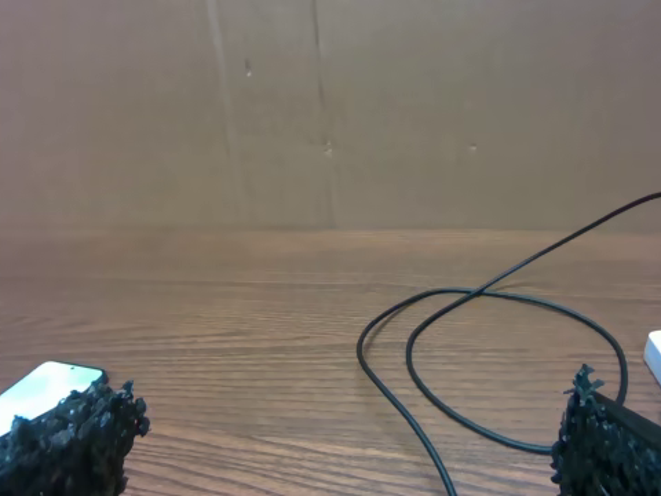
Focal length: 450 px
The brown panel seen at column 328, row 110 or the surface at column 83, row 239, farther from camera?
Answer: the surface at column 83, row 239
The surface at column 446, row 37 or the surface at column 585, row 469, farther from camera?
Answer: the surface at column 446, row 37
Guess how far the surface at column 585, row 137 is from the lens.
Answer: 53.1 cm
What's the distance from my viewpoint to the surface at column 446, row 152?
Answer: 57.9 cm
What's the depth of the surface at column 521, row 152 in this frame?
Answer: 55.6 cm
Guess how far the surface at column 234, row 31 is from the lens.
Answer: 58.2 cm
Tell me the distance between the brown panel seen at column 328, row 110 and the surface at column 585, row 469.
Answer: 56.1 cm
